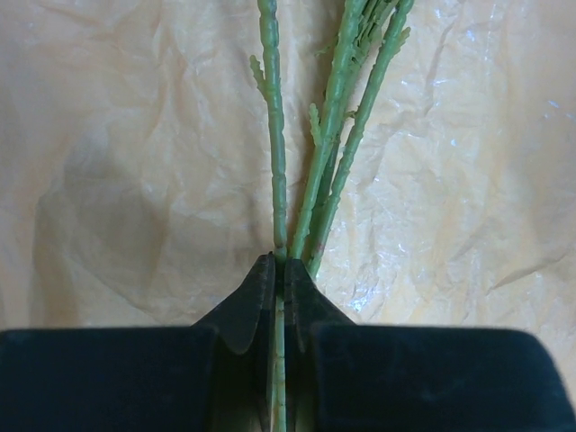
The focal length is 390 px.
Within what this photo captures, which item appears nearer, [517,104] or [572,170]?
[517,104]

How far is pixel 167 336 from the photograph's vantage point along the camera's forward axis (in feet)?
0.11

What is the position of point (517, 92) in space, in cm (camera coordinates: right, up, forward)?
(9.8, 5.3, 16.6)

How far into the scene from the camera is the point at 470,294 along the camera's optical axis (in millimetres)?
188

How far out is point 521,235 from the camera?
188 millimetres

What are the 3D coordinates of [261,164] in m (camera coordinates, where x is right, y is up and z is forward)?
(-0.010, 0.019, 0.143)

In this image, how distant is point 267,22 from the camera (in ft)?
0.41

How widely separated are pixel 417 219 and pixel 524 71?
3.03 inches

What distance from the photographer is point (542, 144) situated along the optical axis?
0.584 ft

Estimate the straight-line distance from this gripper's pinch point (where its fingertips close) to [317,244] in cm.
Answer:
1.9

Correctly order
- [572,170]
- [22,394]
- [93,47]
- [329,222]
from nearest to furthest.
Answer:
[22,394], [93,47], [329,222], [572,170]

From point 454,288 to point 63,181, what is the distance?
170mm

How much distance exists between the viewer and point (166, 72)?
4.93 inches

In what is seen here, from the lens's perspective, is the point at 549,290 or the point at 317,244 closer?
the point at 317,244

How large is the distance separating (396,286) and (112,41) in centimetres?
14.5

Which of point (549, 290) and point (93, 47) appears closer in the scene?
point (93, 47)

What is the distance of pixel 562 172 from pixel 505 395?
0.20 meters

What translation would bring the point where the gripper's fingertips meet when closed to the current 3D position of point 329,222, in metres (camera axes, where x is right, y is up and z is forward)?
(0.021, 0.016, 0.005)

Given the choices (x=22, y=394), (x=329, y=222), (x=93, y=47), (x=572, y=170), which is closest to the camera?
(x=22, y=394)

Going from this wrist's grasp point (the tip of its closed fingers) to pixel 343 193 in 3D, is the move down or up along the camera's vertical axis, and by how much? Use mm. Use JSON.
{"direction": "up", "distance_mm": 28}

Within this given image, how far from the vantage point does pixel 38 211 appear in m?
0.13

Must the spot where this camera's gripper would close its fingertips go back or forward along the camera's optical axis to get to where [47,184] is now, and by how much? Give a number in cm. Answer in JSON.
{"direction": "back", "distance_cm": 2.5}

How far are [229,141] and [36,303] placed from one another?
88mm

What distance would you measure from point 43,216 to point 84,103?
39mm

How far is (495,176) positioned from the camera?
0.17m

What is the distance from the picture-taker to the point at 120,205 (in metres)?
0.13

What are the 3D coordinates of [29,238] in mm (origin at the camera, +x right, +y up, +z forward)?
(-86, -8, 127)
